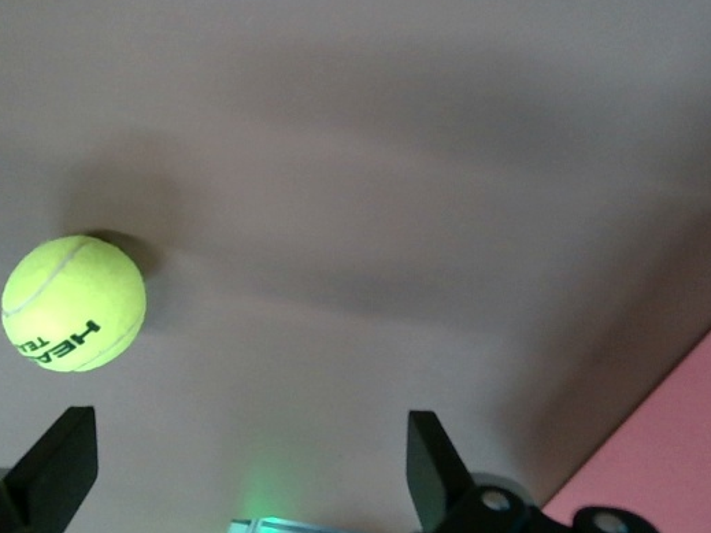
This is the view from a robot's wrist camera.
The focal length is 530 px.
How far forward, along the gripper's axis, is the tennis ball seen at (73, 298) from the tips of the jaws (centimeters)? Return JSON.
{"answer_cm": 7.5}
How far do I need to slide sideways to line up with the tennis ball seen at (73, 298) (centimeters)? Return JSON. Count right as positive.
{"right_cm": -8.5}
